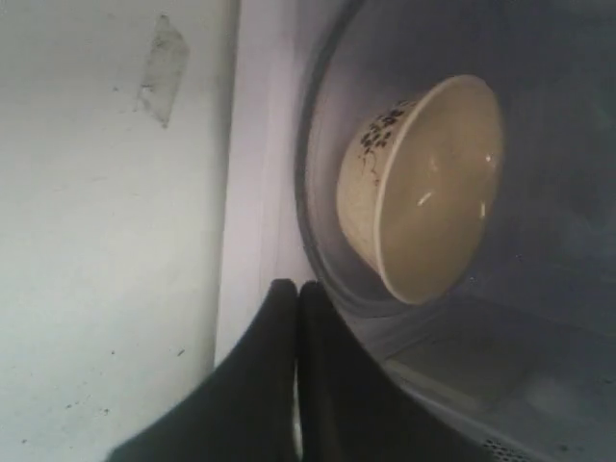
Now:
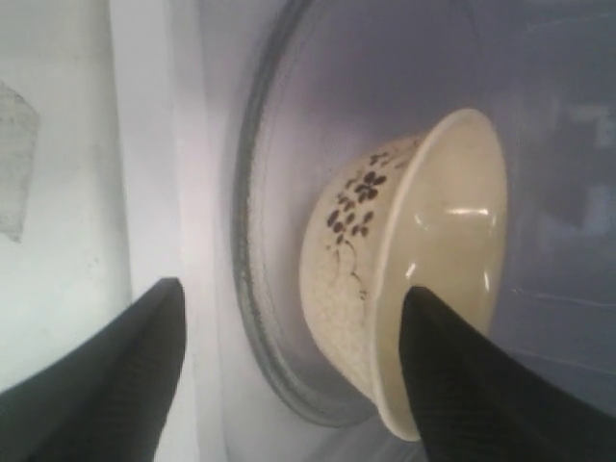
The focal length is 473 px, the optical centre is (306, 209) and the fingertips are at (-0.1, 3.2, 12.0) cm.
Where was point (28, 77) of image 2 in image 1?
[187, 25]
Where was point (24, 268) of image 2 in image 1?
[166, 145]
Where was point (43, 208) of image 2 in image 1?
[182, 110]
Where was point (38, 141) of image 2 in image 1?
[186, 67]
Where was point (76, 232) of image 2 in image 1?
[198, 130]
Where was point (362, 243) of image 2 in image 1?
[381, 151]
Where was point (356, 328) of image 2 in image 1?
[369, 205]
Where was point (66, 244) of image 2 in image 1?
[191, 137]
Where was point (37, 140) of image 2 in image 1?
[186, 65]
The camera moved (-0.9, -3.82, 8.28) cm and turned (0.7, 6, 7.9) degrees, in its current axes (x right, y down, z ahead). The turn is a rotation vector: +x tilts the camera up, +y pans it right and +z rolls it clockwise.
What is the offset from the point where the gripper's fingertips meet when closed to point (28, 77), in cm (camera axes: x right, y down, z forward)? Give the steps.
Match in image 1: (187, 25)
Lens distortion: small
Corrected for the turn = (187, 25) rotated by (-0.7, -6, -7.9) degrees = (109, 47)
Disparity in x = 109 - 28 = 81 px
Pixels from centre = 109 - 306 = -197 px
Depth = (focal length · move right - pixels from centre · move ahead) / disparity = (473 · (-0.9) - (-197) · 8.28) / 81 = (-425.7 - (-1631.16)) / 81 = 1205.46 / 81 = 14.9 cm
Right of the camera = (x - centre x) · depth / focal length = (28 - 306) · 14.9 / 473 = -8.8 cm
Down from the camera = (y - centre y) · depth / focal length = (77 - 209) · 14.9 / 473 = -4.2 cm
Offset = (right, down, depth) - fingertips = (-8.8, -4.2, 14.9) - (-0.1, 3.2, 12.0) = (-8.7, -7.4, 2.9) cm
Between the fingers? no
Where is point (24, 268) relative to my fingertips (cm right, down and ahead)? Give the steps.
Match in image 1: (166, 145)
Lens distortion: small
Corrected for the turn = (166, 145) rotated by (-0.7, -6, -7.9) degrees = (103, 173)
Disparity in y = 173 - 268 = -95 px
Pixels from centre = 173 - 209 = -36 px
Depth = (focal length · move down - pixels from centre · move ahead) / disparity = (473 · (-3.82) - (-36) · 8.28) / (-95) = (-1806.86 - (-298.08)) / (-95) = -1508.78 / (-95) = 15.9 cm
Right of the camera = (x - centre x) · depth / focal length = (24 - 306) · 15.9 / 473 = -9.5 cm
Down from the camera = (y - centre y) · depth / focal length = (268 - 209) · 15.9 / 473 = 2.0 cm
Offset = (right, down, depth) - fingertips = (-9.5, 2.0, 15.9) - (-0.1, 3.2, 12.0) = (-9.4, -1.2, 3.9) cm
Between the fingers? no
